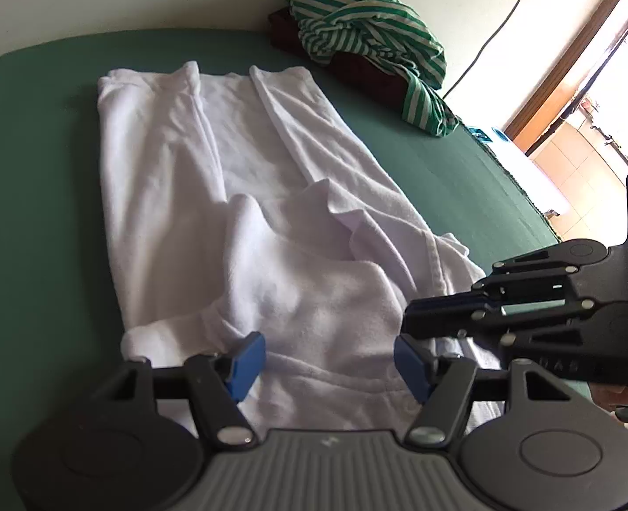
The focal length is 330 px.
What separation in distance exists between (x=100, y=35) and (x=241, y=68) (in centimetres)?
25.4

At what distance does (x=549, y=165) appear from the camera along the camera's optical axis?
2.110 meters

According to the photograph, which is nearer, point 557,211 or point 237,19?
point 237,19

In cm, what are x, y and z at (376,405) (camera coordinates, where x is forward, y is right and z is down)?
(15.0, 3.1, 7.5)

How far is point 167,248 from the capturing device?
7.23 inches

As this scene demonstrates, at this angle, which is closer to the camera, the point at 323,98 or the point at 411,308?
the point at 411,308

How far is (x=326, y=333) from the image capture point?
17.6 centimetres

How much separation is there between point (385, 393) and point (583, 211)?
2860mm

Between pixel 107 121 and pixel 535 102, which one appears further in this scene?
pixel 535 102

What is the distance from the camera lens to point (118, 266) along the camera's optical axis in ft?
0.536

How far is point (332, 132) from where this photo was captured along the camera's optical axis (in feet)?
1.032

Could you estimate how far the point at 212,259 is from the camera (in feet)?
0.616

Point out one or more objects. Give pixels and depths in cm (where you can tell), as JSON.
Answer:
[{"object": "dark cable", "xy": [494, 34]}, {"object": "tiled floor", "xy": [582, 165], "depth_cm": 189.0}, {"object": "green sheet", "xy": [36, 152]}]

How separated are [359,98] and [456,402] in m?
0.438

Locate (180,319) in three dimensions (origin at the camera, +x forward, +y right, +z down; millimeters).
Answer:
(155, -68, 32)

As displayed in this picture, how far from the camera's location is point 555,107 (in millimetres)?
1157

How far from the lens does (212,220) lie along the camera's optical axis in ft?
0.657

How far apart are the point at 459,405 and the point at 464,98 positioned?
1.156m
